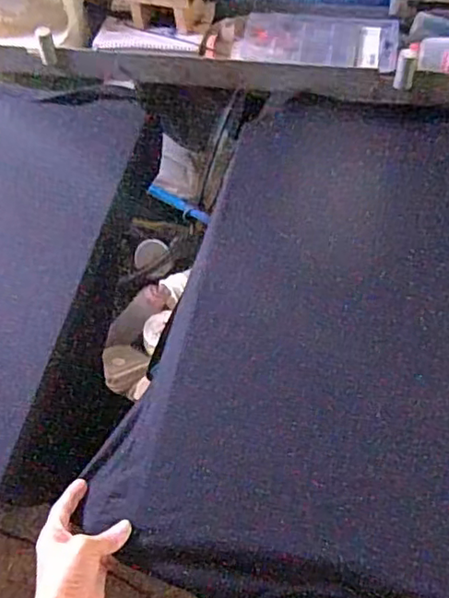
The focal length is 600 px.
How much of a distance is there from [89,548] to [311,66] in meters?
0.797

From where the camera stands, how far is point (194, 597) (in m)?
1.348

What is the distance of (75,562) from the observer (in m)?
0.531

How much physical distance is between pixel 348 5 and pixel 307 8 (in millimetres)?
66

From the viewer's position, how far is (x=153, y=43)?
1041 millimetres

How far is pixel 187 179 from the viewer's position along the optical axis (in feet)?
4.674

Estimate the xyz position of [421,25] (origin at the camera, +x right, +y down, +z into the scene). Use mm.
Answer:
(318, -431, 1015)

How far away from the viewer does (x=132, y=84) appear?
3.473 feet

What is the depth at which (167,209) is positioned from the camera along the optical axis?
57.81 inches

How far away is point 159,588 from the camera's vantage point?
137.8 centimetres

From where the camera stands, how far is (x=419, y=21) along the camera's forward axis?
101.8 centimetres

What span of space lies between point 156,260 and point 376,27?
0.728 meters

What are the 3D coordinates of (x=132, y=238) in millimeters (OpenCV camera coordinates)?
(-214, -133, 1424)

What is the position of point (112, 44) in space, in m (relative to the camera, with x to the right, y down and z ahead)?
(-0.187, -0.417, 1.064)

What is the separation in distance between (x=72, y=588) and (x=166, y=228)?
3.460 ft

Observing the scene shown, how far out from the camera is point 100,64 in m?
1.074
